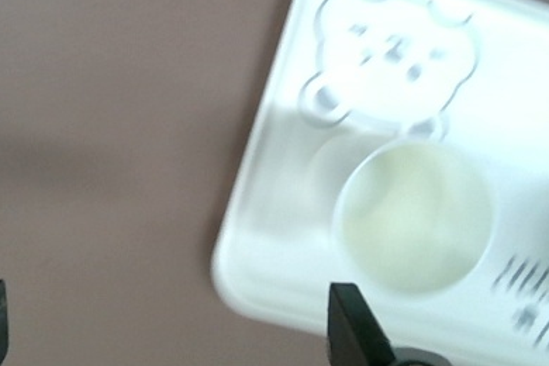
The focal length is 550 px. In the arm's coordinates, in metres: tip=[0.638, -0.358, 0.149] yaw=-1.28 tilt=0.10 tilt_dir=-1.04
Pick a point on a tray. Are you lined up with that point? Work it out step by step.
Tray: pixel (535, 73)
Spot straight below the gripper: (158, 196)
Error right in the image ~ 0.229 m
Error up in the image ~ 0.066 m
Image right, in the arm's axes = (cos(yaw), sin(yaw)) = (cos(-1.28), sin(-1.28)) = (0.287, -0.958)
Image up, in the arm's axes = (-sin(yaw), cos(yaw)) = (0.958, 0.287)
Move = error right * image right + error up * image up = 0.229 * (0.287, -0.958) + 0.066 * (0.958, 0.287) = (0.129, -0.200) m
Goal = tip + move = (0.638, -0.358) + (0.129, -0.200) = (0.767, -0.558) m
Distance to move = sqrt(0.129**2 + (-0.200)**2) = 0.238 m
Lined up (within 0.02 m)? 0.238 >= 0.02, so no
